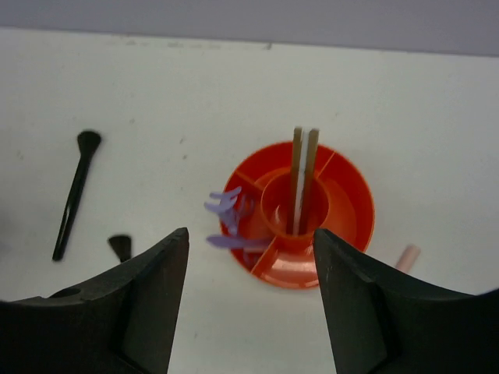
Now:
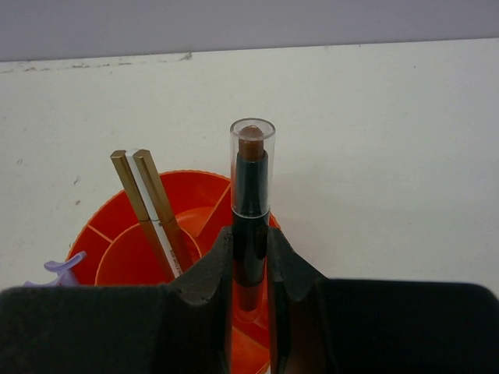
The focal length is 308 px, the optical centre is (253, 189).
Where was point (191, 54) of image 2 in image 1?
[271, 44]
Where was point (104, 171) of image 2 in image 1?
[205, 135]
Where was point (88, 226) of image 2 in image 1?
[236, 171]
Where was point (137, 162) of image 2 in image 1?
[309, 135]
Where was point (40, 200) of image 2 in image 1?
[154, 153]
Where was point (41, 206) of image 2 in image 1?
[155, 157]
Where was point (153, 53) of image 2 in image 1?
[239, 40]
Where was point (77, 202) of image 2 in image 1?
[184, 157]
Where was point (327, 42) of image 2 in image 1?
[384, 47]
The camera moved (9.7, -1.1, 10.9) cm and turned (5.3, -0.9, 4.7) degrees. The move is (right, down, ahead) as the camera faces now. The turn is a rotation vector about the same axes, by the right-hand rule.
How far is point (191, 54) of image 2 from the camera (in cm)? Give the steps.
Same point in image 1: (271, 44)
Lens distortion: small
With the camera's turn undone = (271, 44) rotated by (-5.3, 0.9, -4.7) degrees = (265, 76)
Parallax in x = 265 - 191 = 74 px
Pixels from centre = 265 - 253 = 12 px
Depth = (focal length * move right - pixels from centre * move ahead) / parallax = (308 * 9.7 - 12 * 10.9) / 74 = (2987.6 - 130.8) / 74 = 2856.8 / 74 = 38.6 cm
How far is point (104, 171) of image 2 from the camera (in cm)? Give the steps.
Same point in image 1: (205, 135)
Lens distortion: small
With the camera's turn undone = (205, 135) rotated by (-5.3, 0.9, -4.7) degrees = (207, 168)
Parallax in x = 207 - 104 = 103 px
Pixels from centre = 207 - 253 = -46 px
Depth = (focal length * move right - pixels from centre * move ahead) / parallax = (308 * 9.7 - (-46) * 10.9) / 103 = (2987.6 - (-501.4)) / 103 = 3489 / 103 = 33.9 cm
